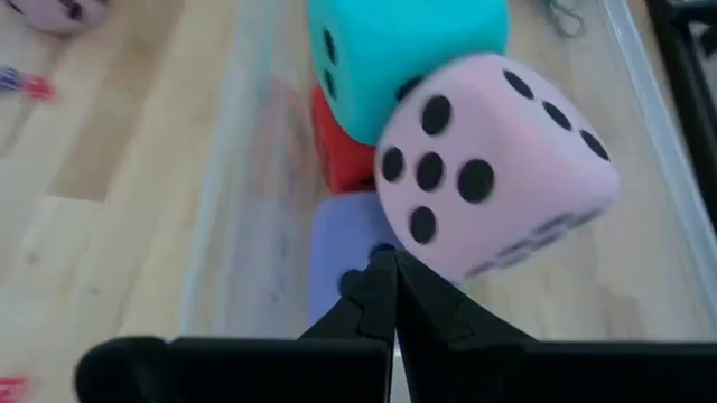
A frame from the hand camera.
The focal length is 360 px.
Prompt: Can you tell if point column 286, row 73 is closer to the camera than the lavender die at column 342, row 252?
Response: no

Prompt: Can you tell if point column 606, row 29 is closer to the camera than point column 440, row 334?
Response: no

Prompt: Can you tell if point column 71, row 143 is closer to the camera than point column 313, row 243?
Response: no

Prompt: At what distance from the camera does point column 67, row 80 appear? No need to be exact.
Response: 32 cm

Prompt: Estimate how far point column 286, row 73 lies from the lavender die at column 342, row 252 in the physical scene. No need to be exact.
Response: 22 cm

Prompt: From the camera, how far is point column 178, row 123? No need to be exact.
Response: 31 cm

